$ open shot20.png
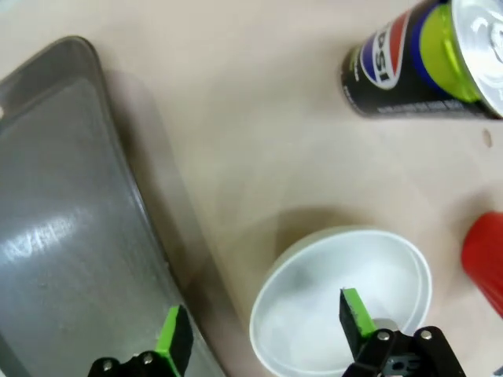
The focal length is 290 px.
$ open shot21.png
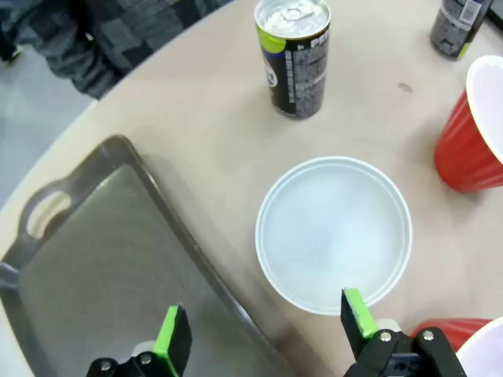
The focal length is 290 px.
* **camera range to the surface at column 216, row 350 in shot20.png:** 20.3 centimeters
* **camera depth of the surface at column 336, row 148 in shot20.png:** 17.2 centimeters
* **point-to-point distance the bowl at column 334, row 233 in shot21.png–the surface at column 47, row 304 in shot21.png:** 33.1 centimeters
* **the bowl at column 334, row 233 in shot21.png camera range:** 23.4 centimeters
